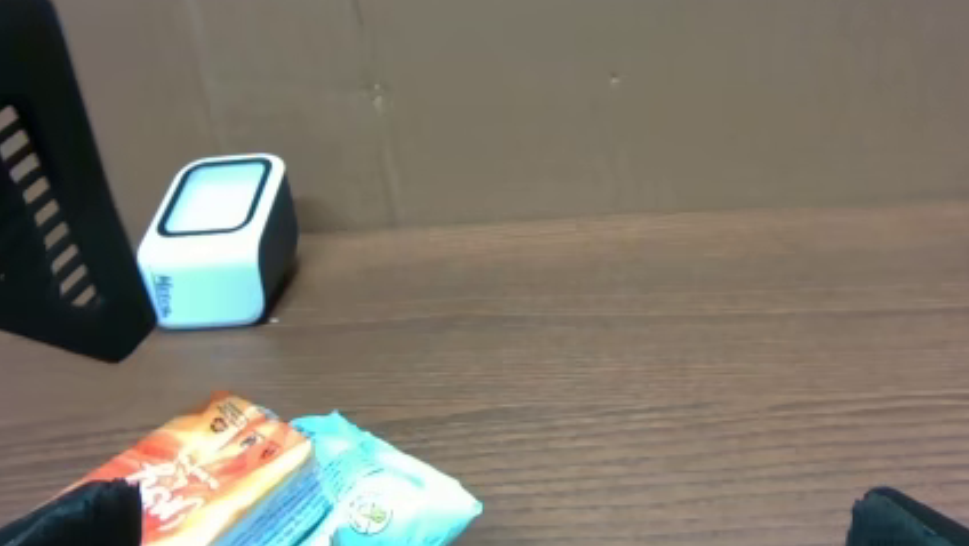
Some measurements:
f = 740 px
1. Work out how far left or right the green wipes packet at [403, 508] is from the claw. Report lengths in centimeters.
Should be 2.6 centimeters to the left.
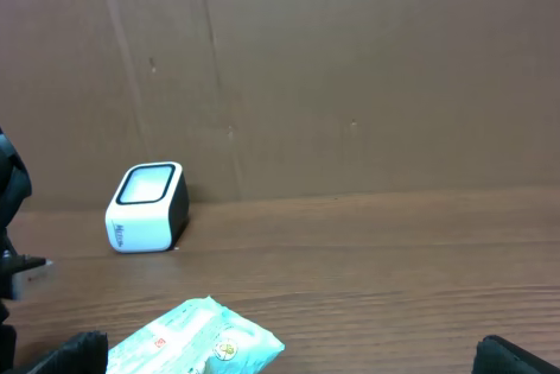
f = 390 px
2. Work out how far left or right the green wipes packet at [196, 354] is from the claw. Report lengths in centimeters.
Should be 4.9 centimeters to the left.
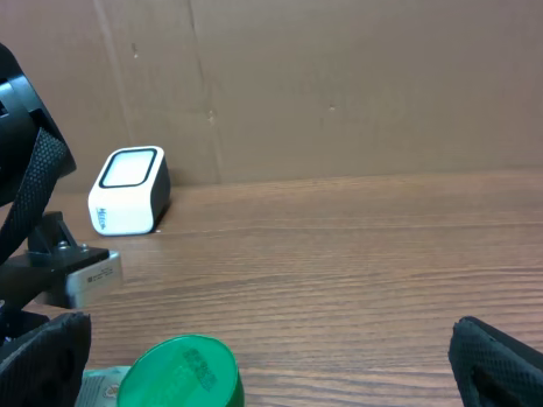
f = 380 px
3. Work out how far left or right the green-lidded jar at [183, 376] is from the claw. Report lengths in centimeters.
Should be 4.9 centimeters to the left.
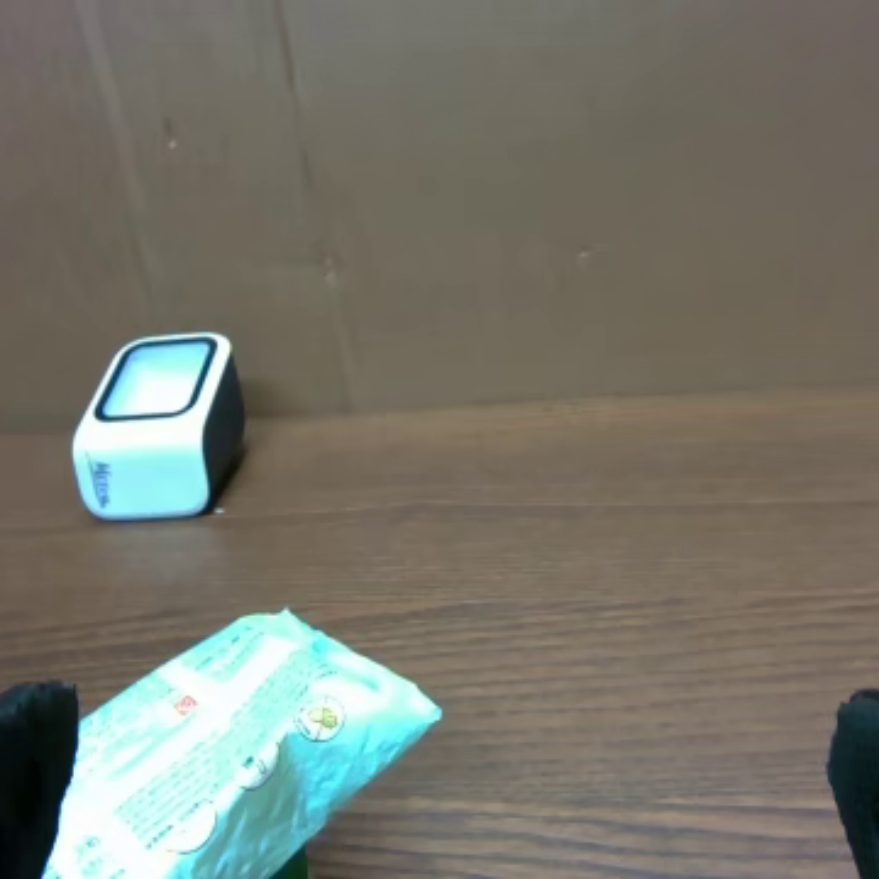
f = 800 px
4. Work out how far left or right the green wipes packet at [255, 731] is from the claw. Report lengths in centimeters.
Should be 5.0 centimeters to the left.
